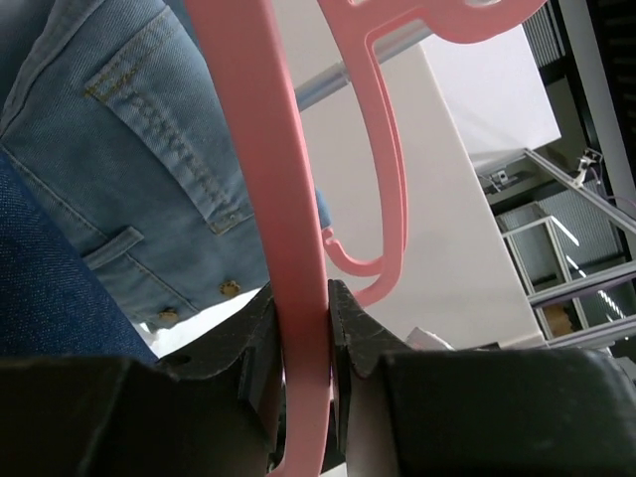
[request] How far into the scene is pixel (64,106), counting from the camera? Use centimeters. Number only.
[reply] 22.7
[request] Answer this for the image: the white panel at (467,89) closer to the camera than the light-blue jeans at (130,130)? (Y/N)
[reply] N
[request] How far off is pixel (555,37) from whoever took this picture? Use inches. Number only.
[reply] 123.2
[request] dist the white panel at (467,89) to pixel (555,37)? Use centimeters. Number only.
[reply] 182.7
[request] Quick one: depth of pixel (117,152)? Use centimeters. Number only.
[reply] 23.6
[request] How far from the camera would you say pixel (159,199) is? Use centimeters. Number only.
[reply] 24.8
